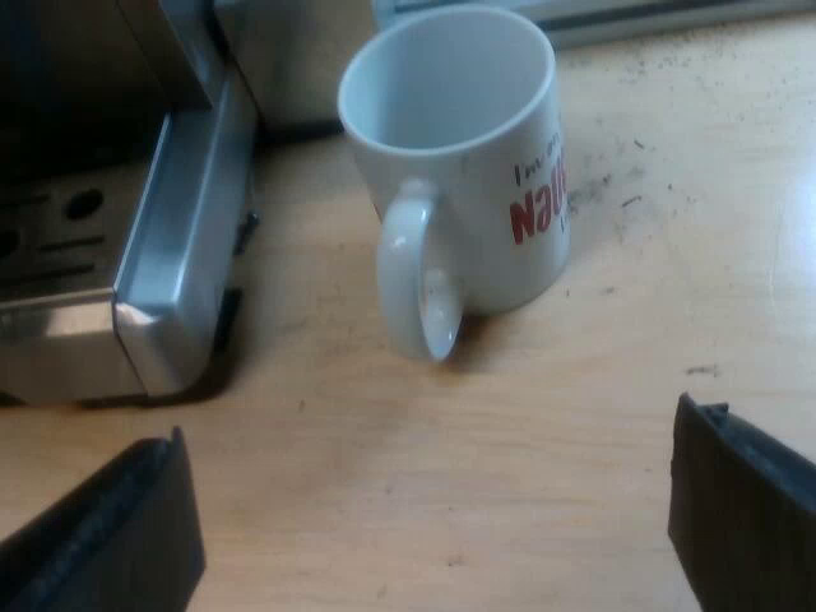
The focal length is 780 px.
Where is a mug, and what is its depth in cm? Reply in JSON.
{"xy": [472, 166], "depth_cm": 27.0}
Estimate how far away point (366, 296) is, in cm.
36.2
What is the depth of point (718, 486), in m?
0.09
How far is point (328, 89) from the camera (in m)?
0.42
